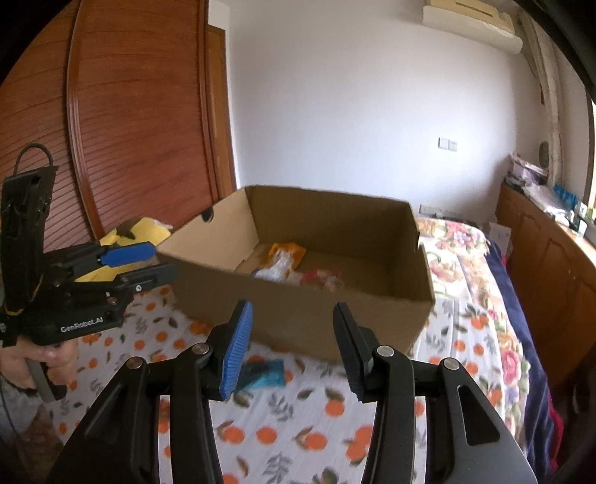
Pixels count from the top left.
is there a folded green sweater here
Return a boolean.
False
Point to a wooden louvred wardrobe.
column 129, row 131
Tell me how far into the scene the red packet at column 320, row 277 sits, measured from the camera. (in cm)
29.3 cm.
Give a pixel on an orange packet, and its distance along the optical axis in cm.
column 287, row 253, 40.6 cm
